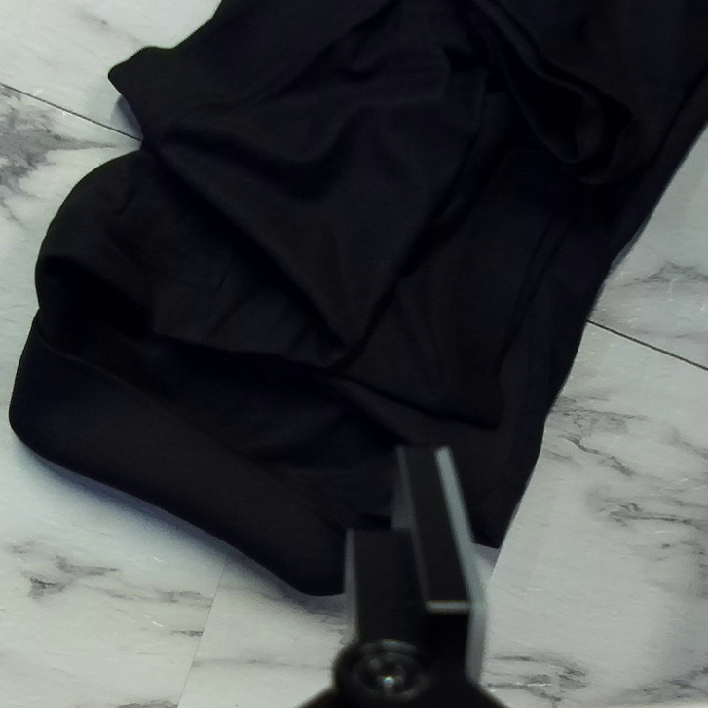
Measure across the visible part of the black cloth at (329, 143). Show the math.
Actual span ≈ 23.5 cm
Edges: (151, 48), (598, 288)
Apparent span = sqrt((598 - 151)^2 + (288 - 48)^2) = 507 px
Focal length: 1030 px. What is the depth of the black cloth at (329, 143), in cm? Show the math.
Distance = focal length * actual span / apparent span = 1030 * 23.5 / 507 = 47.7 cm
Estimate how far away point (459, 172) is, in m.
0.461
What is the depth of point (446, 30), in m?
0.458
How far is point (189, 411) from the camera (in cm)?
45.7
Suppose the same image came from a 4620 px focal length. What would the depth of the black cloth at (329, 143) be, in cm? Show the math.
Distance = focal length * actual span / apparent span = 4620 * 23.5 / 507 = 214.1 cm
